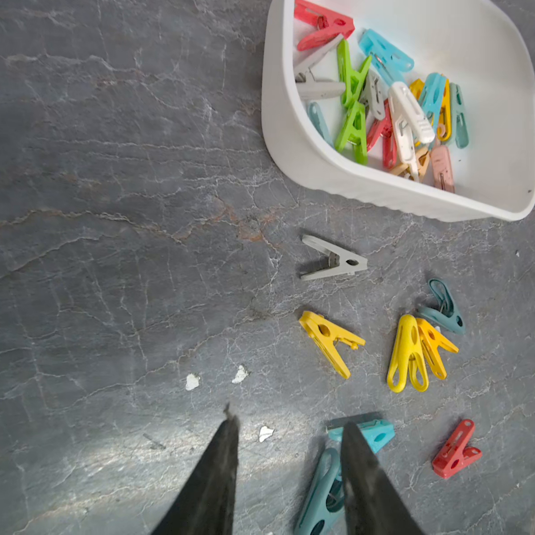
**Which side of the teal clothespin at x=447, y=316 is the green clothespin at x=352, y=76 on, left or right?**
Left.

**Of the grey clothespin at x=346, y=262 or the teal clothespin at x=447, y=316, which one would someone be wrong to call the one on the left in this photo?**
The teal clothespin.

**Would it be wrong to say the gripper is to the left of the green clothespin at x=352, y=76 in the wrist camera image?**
No.

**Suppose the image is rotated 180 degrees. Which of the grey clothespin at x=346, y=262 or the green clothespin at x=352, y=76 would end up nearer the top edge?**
The grey clothespin.

